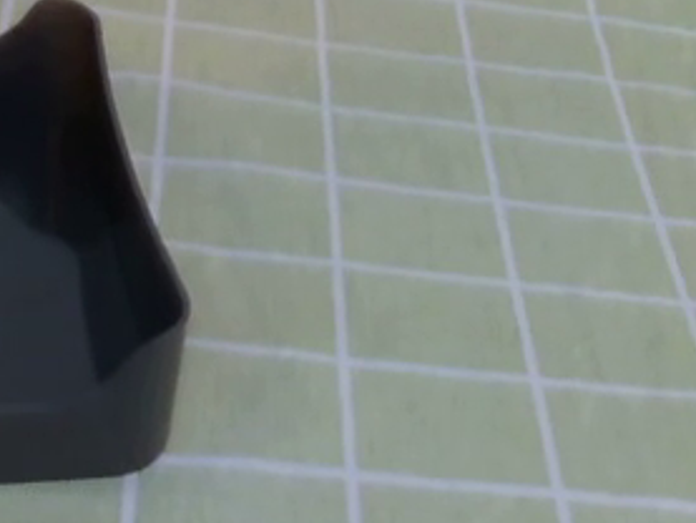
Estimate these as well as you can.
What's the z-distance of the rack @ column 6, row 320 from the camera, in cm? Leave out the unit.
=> 38.2
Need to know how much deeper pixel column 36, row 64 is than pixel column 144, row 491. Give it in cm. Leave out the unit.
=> 7.5
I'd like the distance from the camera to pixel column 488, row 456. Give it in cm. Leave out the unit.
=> 38.1
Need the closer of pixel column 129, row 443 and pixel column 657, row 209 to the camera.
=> pixel column 129, row 443
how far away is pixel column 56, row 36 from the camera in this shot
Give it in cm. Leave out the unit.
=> 42.4
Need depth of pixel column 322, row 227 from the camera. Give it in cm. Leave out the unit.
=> 44.7
